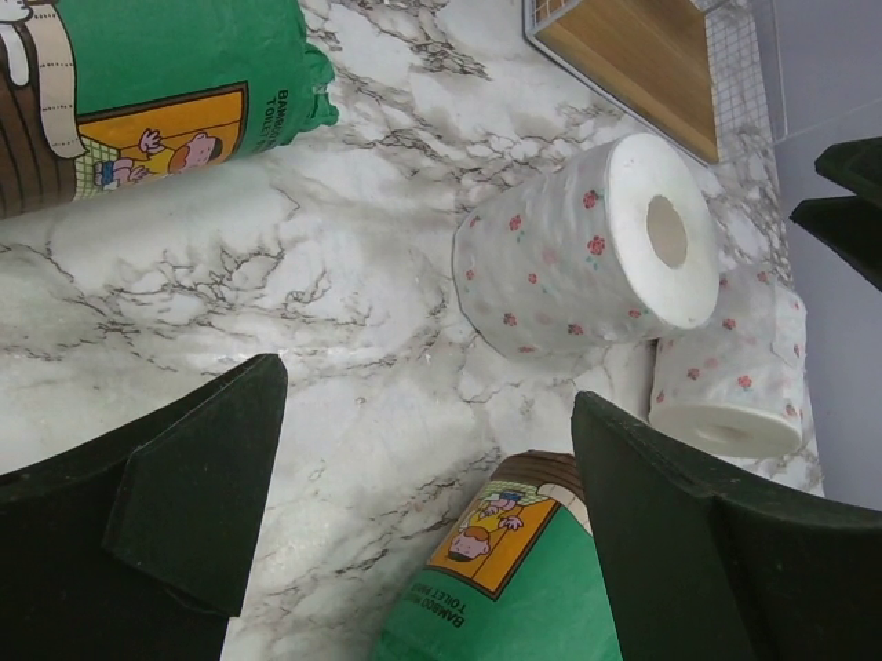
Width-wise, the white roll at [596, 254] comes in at 9.5 cm.
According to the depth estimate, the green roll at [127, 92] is 15.5 cm from the camera.
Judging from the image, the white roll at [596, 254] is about 15.3 cm long.
